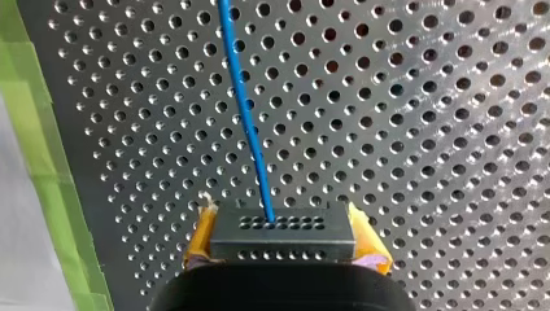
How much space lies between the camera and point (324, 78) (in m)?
0.26

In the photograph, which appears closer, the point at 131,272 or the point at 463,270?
the point at 463,270

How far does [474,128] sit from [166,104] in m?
0.21

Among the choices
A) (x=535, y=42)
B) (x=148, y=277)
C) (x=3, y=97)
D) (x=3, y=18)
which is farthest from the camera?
(x=148, y=277)

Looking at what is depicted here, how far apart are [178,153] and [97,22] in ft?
0.35

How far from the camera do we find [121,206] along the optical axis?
1.086 feet

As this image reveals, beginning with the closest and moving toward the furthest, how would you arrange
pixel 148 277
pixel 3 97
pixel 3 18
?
pixel 3 18 < pixel 3 97 < pixel 148 277

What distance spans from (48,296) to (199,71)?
0.29m

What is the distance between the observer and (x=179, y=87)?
0.28 m

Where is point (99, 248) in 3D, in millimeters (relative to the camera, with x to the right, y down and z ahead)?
(-160, 74, 354)

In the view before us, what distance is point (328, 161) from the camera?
0.931 feet

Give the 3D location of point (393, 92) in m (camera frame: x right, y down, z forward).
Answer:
(0.078, -0.049, 0.261)

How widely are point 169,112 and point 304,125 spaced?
0.331 ft

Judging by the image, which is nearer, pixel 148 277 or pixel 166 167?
pixel 166 167

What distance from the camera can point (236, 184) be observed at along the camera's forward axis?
306mm

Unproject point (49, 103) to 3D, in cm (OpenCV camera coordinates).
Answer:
(-17.4, -4.9, 30.1)

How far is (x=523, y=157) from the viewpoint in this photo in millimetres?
261

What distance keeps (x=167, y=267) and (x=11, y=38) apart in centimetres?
21.9

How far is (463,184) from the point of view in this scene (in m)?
0.28

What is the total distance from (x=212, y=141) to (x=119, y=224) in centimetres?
12.1

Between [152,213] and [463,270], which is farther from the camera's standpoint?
[152,213]

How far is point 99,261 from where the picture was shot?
0.36 meters

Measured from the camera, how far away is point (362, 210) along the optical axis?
0.971 feet
